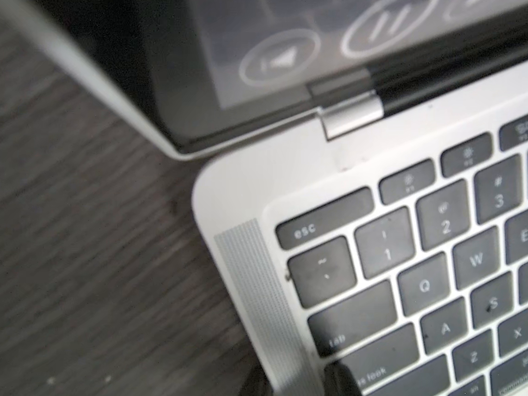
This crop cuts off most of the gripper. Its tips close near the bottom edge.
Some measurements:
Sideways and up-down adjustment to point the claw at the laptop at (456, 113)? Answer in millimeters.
I'd say 41 millimeters right and 73 millimeters up.
